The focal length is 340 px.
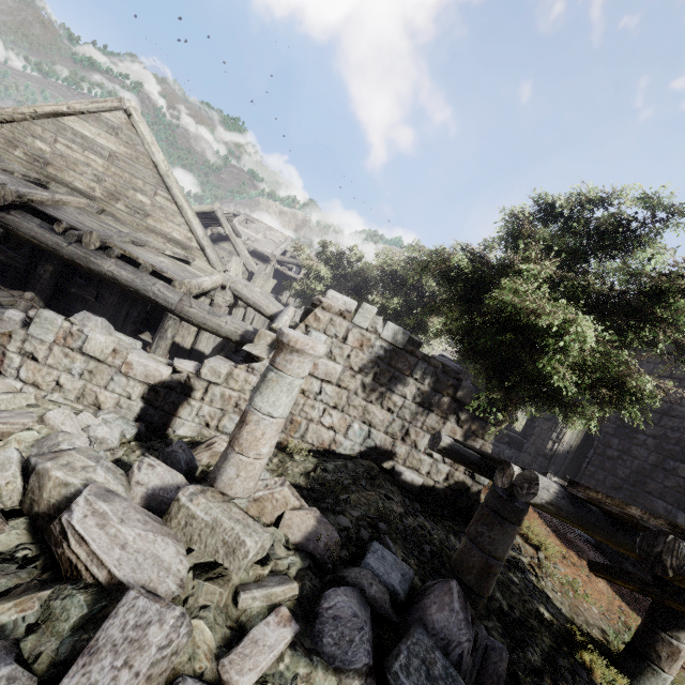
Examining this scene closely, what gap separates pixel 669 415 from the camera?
35.7 ft

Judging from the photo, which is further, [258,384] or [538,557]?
[538,557]

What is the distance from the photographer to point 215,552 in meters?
3.24

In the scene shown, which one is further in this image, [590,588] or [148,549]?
[590,588]

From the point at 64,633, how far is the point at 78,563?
1.59 ft

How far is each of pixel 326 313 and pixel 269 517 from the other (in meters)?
3.62

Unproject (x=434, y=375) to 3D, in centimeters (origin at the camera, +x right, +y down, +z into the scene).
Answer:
(187, 67, 699)

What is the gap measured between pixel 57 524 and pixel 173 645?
58.8 inches

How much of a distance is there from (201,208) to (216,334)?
13577 mm

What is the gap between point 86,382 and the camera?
5906 millimetres

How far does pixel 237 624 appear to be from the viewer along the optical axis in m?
2.90

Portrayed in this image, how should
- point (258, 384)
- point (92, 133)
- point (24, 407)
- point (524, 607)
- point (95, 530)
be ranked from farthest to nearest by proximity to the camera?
1. point (92, 133)
2. point (524, 607)
3. point (24, 407)
4. point (258, 384)
5. point (95, 530)

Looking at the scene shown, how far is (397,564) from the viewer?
4262mm

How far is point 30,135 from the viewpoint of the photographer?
9641 millimetres

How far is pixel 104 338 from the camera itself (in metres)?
5.79

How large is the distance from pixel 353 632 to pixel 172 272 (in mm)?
8070

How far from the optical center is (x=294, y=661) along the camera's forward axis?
9.22 feet

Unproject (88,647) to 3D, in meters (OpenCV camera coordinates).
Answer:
(-1.64, 1.97, 2.21)

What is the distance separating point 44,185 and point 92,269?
3.94 meters

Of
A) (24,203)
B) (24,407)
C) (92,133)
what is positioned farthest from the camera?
(92,133)

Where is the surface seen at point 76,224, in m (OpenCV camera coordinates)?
(-6.30, -2.80, 8.12)

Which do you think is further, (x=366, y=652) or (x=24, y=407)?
(x=24, y=407)

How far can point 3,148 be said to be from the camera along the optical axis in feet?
31.6
